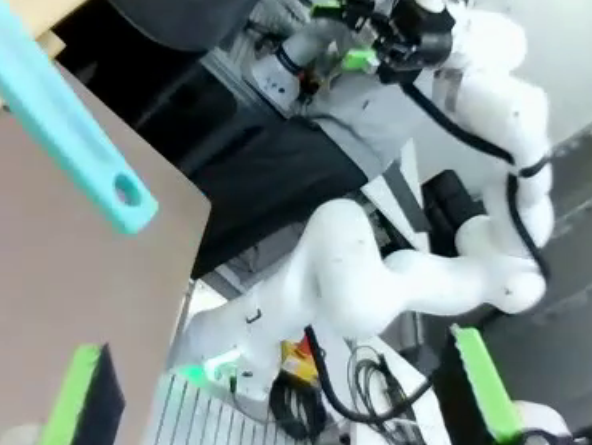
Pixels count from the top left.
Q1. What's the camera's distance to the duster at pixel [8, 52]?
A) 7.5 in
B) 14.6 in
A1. A

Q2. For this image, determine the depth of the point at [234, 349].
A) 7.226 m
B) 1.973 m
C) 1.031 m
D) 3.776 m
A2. C

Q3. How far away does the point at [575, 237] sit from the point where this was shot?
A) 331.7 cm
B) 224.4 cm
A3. A

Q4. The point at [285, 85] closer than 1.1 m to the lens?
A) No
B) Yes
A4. A

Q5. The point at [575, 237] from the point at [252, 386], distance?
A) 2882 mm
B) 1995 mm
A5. A

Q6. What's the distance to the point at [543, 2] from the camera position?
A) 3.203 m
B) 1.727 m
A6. A

